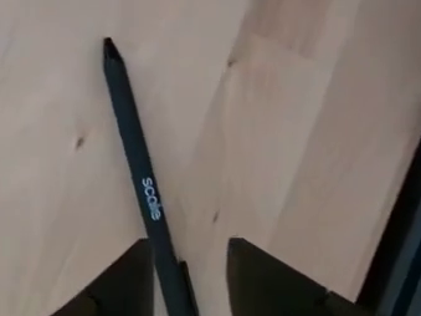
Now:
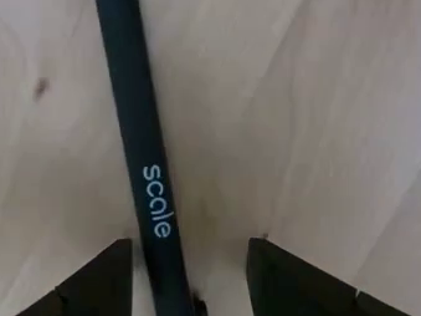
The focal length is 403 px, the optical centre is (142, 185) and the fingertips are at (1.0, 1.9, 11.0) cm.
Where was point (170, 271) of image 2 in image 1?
[162, 240]
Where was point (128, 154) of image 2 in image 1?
[132, 172]
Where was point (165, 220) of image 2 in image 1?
[157, 209]
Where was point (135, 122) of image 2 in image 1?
[136, 156]
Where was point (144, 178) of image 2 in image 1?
[143, 185]
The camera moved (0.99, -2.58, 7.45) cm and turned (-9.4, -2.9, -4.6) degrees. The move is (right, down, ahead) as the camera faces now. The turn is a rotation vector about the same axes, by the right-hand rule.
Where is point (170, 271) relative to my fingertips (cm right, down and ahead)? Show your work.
In image 1: (162, 240)
Lens distortion: small
Corrected for the turn = (162, 240) rotated by (9.4, 2.9, 4.6) degrees = (180, 176)
Disparity in y = 176 - 271 = -95 px
Pixels from centre = 176 - 185 = -9 px
Depth = (focal length × move down - pixels from centre × move ahead) / disparity = (403 × (-2.58) - (-9) × 7.45) / (-95) = (-1039.74 - (-67.05)) / (-95) = -972.69 / (-95) = 10.2 cm
Right of the camera = (x - centre x) × depth / focal length = (170 - 142) × 10.2 / 403 = 0.7 cm
Down from the camera = (y - centre y) × depth / focal length = (271 - 185) × 10.2 / 403 = 2.2 cm
Offset = (right, down, depth) - fingertips = (0.7, 2.2, 10.2) - (1.0, 1.9, 11.0) = (-0.3, 0.3, -0.8) cm
Would the fingertips close on that exact spot? yes
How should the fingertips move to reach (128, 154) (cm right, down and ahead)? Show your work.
In image 1: (132, 172)
Lens distortion: small
Corrected for the turn = (132, 172) rotated by (9.4, 2.9, 4.6) degrees = (156, 105)
Disparity in y = 105 - 154 = -49 px
Pixels from centre = 105 - 185 = -80 px
Depth = (focal length × move down - pixels from centre × move ahead) / disparity = (403 × (-2.58) - (-80) × 7.45) / (-49) = (-1039.74 - (-596)) / (-49) = -443.74 / (-49) = 9.1 cm
Right of the camera = (x - centre x) × depth / focal length = (128 - 142) × 9.1 / 403 = -0.3 cm
Down from the camera = (y - centre y) × depth / focal length = (154 - 185) × 9.1 / 403 = -0.7 cm
Offset = (right, down, depth) - fingertips = (-0.3, -0.7, 9.1) - (1.0, 1.9, 11.0) = (-1.3, -2.6, -1.9) cm
Would the fingertips close on that exact spot? no
